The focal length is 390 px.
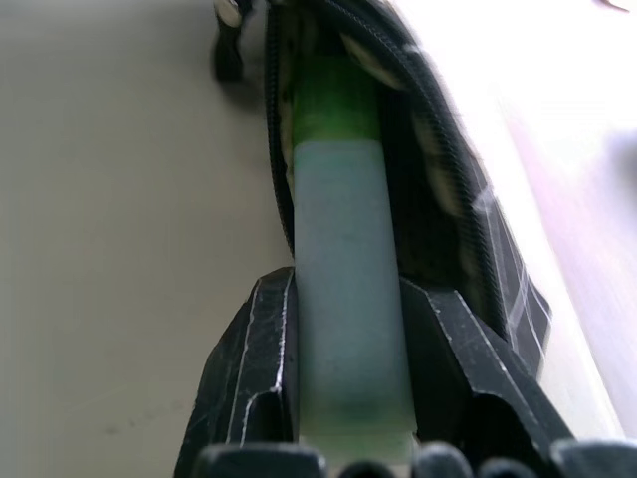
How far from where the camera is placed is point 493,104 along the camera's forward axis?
0.842 ft

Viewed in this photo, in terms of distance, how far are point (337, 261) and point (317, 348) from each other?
0.02 meters

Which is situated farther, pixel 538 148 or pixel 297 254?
pixel 538 148

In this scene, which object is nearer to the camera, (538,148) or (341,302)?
(341,302)

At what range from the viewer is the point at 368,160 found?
0.319 feet

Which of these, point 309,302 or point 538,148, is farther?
point 538,148

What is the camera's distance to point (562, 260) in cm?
23.3

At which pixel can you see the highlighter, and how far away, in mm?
(348, 290), 83 mm

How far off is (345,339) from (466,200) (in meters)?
0.04

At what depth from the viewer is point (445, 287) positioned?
81mm

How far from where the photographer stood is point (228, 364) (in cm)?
6.3

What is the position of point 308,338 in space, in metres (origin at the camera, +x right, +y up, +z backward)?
(-0.001, -0.020, -0.081)

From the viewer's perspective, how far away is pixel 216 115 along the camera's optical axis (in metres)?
0.15

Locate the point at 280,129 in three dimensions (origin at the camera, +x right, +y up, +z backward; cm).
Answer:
(-0.9, 3.0, -11.0)

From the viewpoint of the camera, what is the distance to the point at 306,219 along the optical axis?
9.5 centimetres

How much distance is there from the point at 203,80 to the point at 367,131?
0.298 feet

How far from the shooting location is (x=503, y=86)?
0.27 metres

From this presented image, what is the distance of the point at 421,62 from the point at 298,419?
0.08 m
